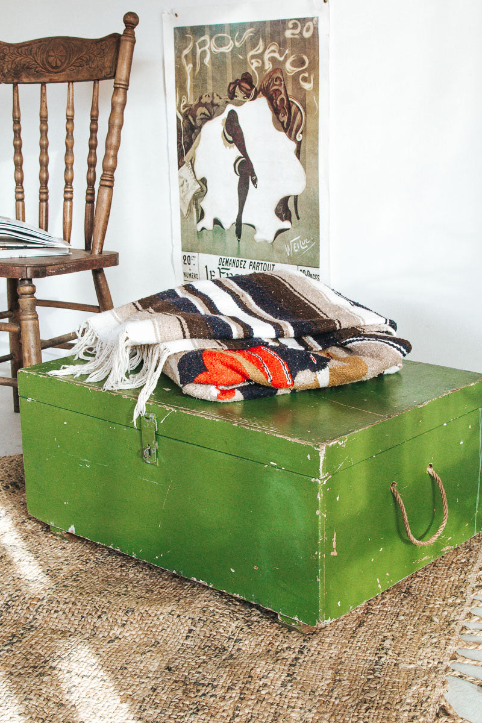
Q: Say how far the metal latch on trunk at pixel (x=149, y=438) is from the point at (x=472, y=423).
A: 1.9 ft
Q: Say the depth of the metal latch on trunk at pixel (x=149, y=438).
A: 6.5 ft
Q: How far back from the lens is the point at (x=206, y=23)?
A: 9.0 ft
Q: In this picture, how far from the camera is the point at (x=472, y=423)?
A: 6.8 ft
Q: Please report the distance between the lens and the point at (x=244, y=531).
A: 6.2 ft
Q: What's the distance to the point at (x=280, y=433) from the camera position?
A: 6.0 ft
